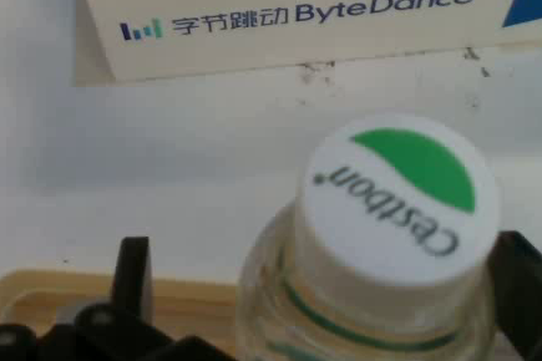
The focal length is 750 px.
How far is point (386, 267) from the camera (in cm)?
11.5
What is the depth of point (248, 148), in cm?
34.3
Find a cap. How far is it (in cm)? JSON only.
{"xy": [398, 204], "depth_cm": 12.0}
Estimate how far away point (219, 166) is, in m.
0.340
